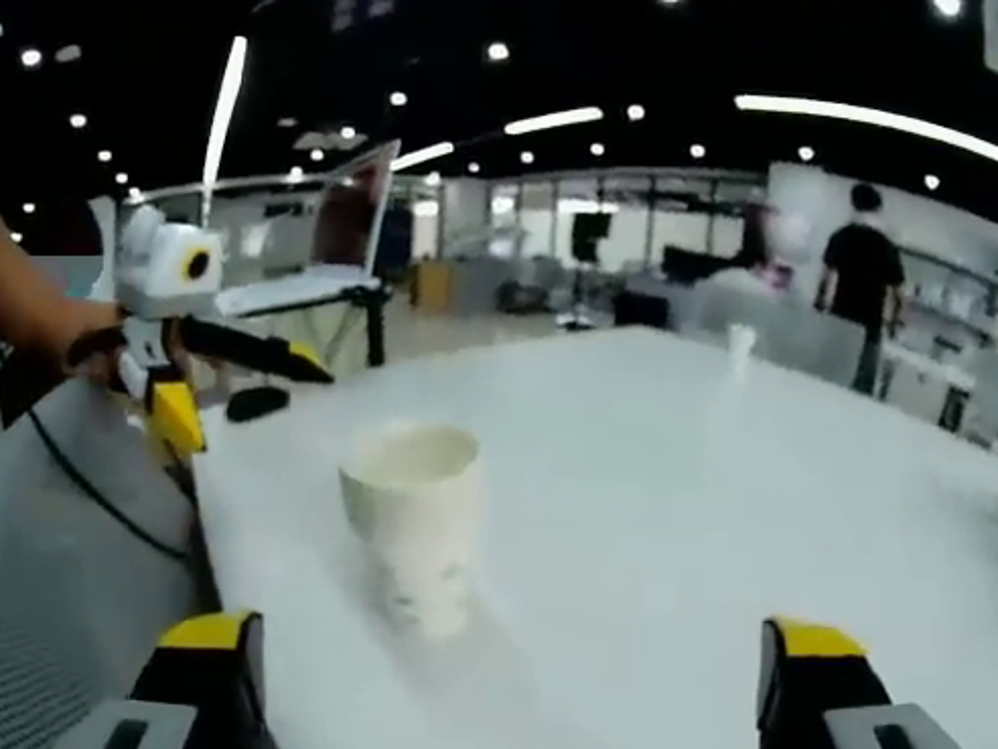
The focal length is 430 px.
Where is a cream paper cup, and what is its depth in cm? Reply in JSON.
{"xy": [412, 518], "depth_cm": 18.6}
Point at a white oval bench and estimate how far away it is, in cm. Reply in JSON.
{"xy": [688, 549], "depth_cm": 31.4}
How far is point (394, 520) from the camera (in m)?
0.18
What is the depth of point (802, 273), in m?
2.41
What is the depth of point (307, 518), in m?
0.33
